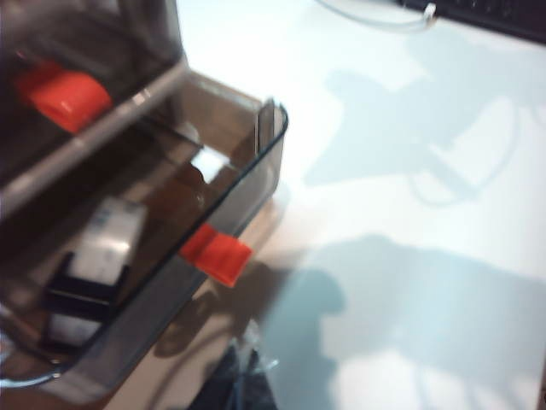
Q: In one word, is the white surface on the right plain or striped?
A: Plain
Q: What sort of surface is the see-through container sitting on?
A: A white tabletop
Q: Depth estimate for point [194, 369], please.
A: Approximately 231 mm.
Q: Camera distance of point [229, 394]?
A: Approximately 80 mm.
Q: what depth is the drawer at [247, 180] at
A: Approximately 179 mm.
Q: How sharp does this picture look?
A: It is somewhat blurry, with soft edges on the objects.
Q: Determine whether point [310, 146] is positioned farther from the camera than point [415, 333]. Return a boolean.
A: True
